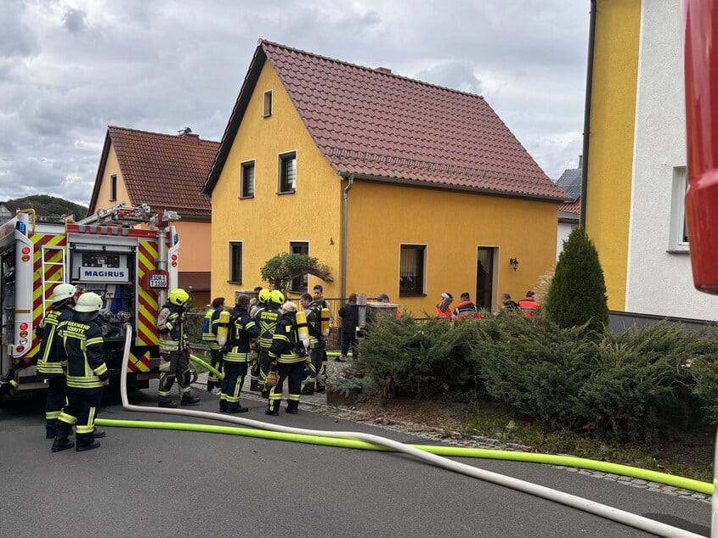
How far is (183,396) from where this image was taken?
30.8 feet

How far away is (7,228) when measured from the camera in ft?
29.6

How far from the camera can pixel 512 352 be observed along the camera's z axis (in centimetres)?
725

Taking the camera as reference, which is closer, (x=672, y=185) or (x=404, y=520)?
(x=404, y=520)

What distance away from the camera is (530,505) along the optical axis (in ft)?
16.9

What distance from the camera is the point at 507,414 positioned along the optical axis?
7.68 metres

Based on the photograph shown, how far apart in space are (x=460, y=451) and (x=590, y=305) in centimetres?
262

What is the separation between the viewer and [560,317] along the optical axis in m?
7.88

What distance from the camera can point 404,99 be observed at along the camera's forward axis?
69.1ft

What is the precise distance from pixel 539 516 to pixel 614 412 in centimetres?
194

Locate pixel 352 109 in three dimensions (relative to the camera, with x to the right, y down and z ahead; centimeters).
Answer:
(-19, -453, 1900)

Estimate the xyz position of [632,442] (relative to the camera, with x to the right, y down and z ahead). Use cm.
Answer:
(261, 166, 644)

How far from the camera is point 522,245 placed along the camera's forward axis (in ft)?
67.5

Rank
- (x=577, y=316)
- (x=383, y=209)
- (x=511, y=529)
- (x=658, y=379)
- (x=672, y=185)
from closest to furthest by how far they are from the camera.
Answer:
(x=511, y=529)
(x=658, y=379)
(x=577, y=316)
(x=672, y=185)
(x=383, y=209)

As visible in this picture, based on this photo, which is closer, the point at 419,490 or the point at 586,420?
the point at 419,490

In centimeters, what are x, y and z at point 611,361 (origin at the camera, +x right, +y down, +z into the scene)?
(246, 91, 660)

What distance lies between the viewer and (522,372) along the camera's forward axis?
23.1 feet

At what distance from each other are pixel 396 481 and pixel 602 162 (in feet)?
22.9

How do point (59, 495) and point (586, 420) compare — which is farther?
point (586, 420)

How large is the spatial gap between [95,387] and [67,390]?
1.02 ft

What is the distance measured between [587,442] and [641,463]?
57 cm

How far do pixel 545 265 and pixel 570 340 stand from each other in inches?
568

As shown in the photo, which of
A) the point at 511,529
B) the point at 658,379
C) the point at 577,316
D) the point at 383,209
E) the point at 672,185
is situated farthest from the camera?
the point at 383,209
